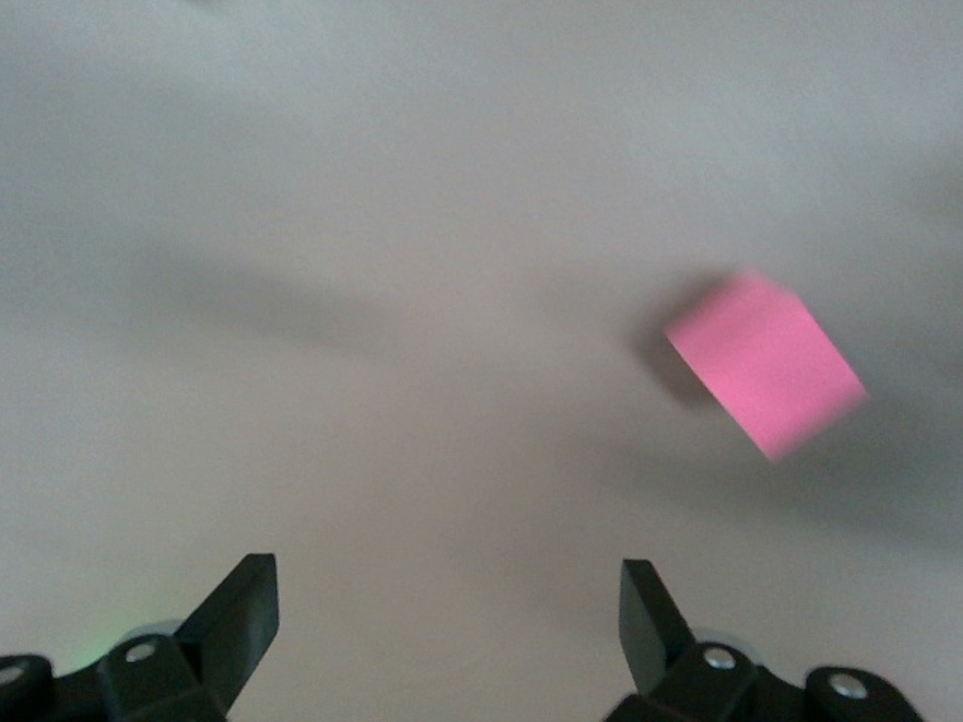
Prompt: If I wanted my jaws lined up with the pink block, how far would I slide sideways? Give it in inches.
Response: 5.6 in to the right

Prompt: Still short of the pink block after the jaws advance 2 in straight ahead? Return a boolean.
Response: true

